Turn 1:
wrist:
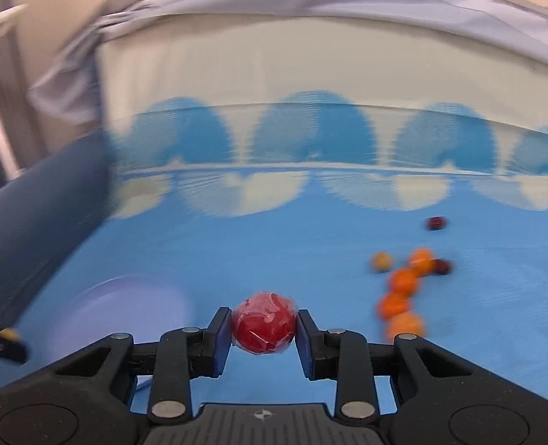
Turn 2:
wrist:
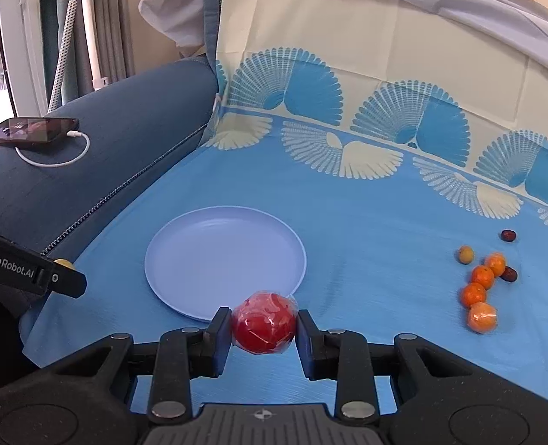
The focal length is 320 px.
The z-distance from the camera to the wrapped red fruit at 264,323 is 12.1 centimeters.
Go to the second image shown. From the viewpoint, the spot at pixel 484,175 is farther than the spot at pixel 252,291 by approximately 25.7 centimeters.
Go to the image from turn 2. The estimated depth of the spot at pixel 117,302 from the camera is 34.4 centimeters.
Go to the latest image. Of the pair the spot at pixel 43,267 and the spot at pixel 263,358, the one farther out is the spot at pixel 263,358.
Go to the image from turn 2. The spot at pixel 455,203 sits 55.6 centimeters from the camera.
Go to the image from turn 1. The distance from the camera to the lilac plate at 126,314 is 38.4 centimeters.
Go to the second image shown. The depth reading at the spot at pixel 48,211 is 33.7 centimeters.
